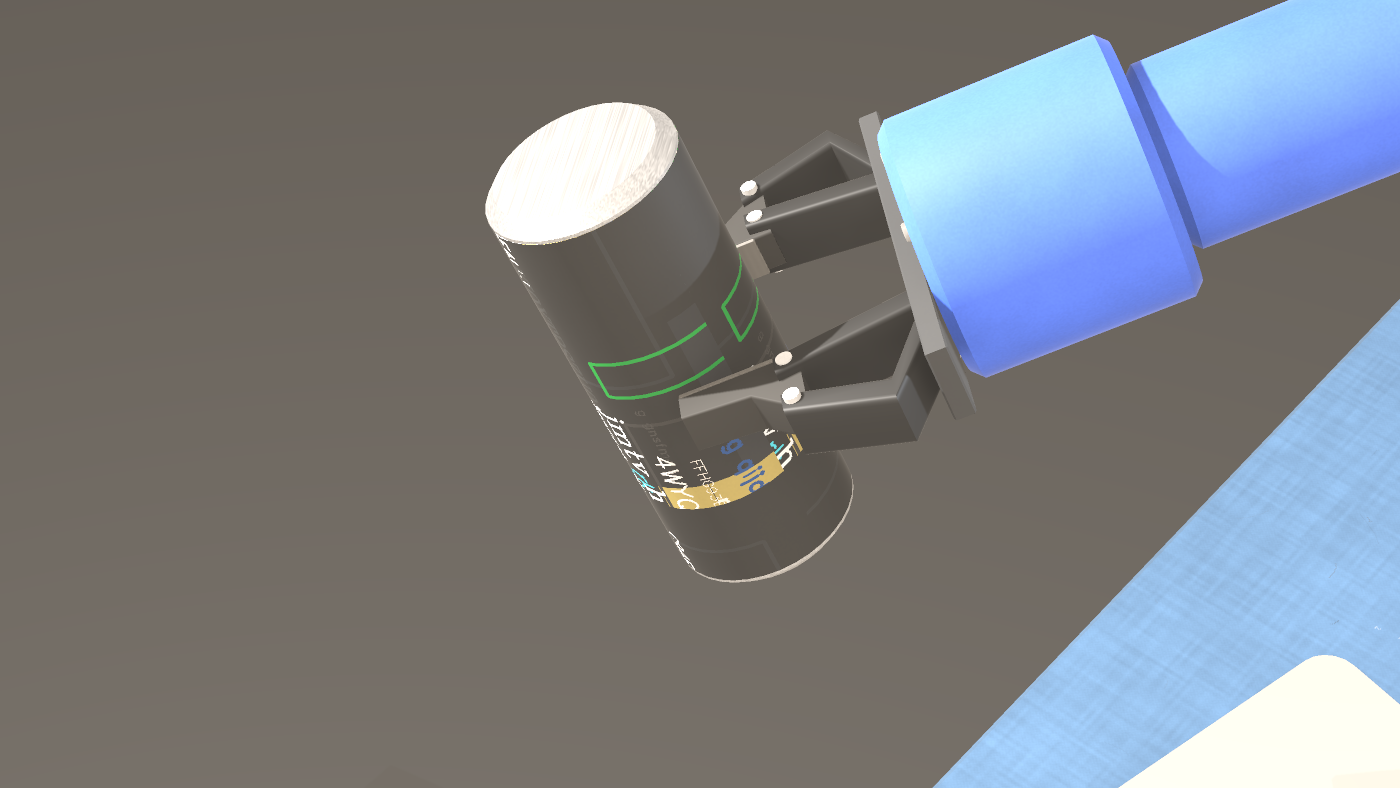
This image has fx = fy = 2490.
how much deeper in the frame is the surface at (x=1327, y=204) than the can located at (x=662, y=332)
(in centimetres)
around 148.1 cm

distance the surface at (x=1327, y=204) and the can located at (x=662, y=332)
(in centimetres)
around 158.3 cm

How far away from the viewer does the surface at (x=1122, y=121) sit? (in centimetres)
around 61.1 cm

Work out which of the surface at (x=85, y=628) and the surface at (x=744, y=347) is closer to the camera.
the surface at (x=744, y=347)

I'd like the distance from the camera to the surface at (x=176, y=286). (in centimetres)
around 207.9 cm

